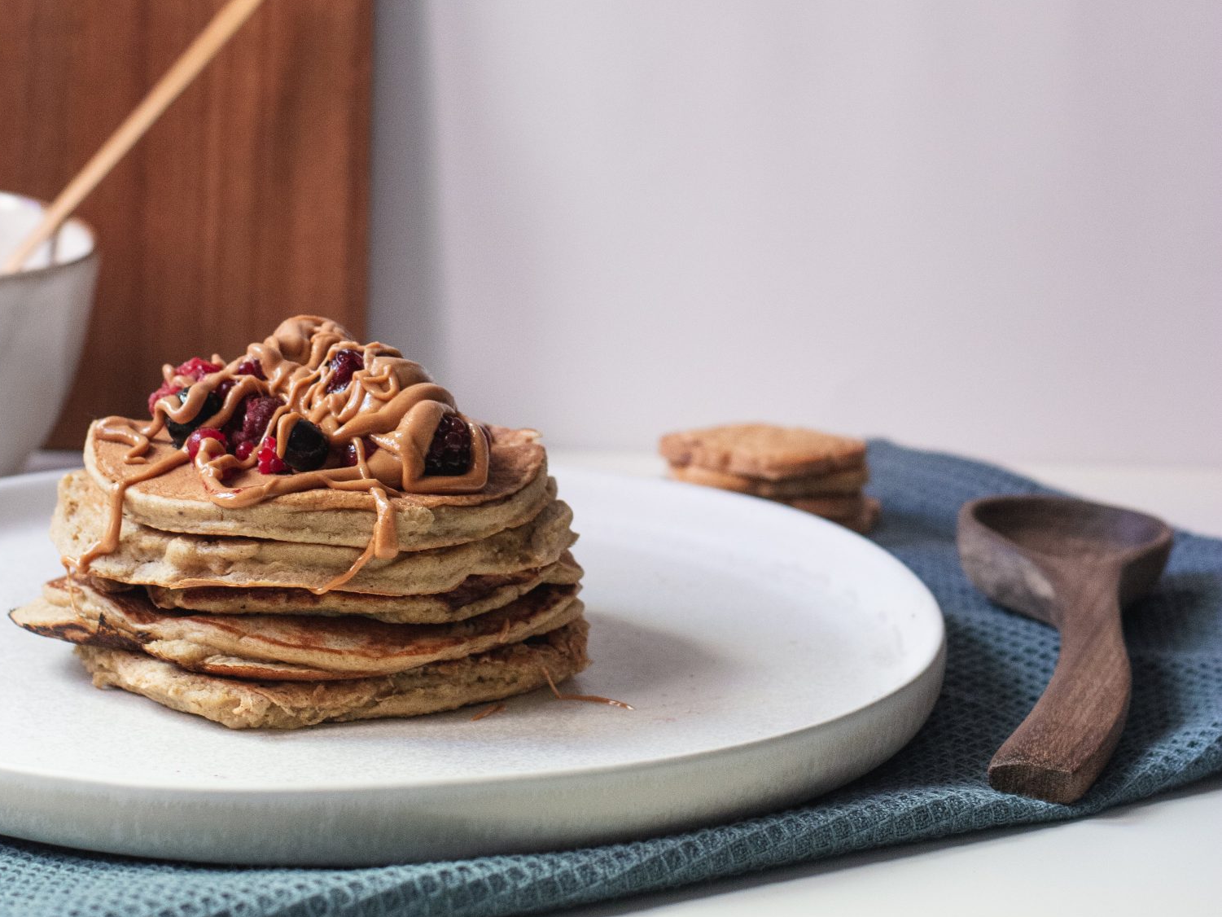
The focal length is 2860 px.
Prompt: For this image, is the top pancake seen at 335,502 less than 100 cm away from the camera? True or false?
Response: true

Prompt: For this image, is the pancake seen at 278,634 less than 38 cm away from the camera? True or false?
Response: false

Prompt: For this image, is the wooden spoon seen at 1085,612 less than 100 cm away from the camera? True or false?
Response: true

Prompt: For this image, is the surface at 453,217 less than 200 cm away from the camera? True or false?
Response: true

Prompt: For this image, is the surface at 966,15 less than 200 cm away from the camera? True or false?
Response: true

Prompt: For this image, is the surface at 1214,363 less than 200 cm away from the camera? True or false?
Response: true

